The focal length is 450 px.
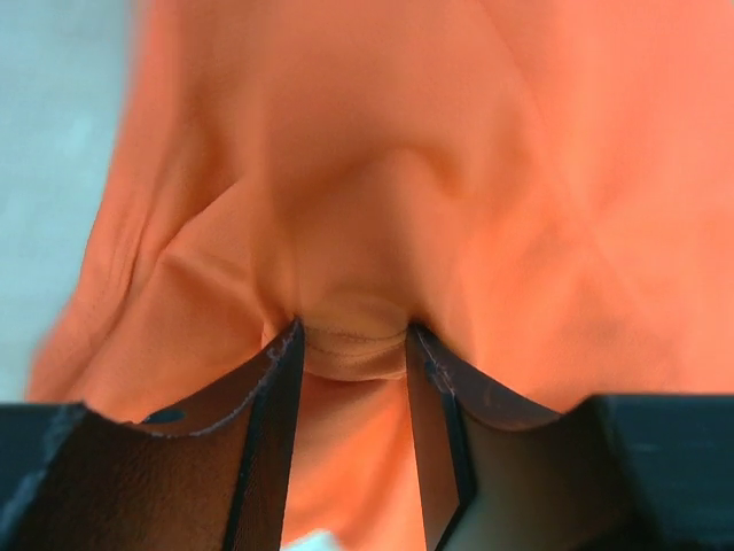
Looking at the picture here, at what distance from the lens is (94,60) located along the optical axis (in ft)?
0.371

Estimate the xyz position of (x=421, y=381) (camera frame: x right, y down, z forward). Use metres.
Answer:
(0.013, 0.024, 0.106)

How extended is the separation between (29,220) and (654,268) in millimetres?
201

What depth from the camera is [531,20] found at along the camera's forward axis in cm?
12.1

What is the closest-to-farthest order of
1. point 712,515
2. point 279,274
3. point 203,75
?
point 712,515 < point 203,75 < point 279,274

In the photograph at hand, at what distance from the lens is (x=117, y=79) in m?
0.116

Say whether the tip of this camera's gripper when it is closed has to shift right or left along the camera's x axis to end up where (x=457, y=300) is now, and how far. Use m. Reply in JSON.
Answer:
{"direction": "right", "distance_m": 0.032}

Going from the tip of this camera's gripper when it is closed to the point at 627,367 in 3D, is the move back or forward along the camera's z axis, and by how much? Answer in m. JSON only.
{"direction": "forward", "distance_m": 0.021}

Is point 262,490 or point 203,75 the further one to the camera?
point 203,75

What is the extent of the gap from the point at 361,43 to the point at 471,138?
0.130ft

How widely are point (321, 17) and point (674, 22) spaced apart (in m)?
0.099

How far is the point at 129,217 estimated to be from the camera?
0.428 ft

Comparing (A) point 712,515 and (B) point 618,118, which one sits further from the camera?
(B) point 618,118

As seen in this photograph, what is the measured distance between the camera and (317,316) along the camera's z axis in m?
0.144

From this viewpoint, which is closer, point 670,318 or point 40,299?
point 40,299

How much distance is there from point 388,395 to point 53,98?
0.131 metres

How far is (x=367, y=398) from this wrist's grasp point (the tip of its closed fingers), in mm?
24

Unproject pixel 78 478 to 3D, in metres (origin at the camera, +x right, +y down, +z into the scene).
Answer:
(-0.022, 0.015, 0.034)

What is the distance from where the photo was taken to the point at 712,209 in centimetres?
15.0

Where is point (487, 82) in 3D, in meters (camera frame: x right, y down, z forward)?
(0.033, -0.054, 0.124)

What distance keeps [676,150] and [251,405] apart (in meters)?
0.148

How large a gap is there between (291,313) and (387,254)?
3.7 centimetres

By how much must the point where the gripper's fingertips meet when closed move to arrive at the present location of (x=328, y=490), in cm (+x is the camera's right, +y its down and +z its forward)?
(-1.1, 6.1, 1.7)

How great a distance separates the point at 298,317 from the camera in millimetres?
144

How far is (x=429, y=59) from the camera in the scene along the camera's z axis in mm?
120

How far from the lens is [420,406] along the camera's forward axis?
0.355 feet

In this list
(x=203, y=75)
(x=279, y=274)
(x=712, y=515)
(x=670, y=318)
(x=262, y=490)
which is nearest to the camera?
(x=712, y=515)
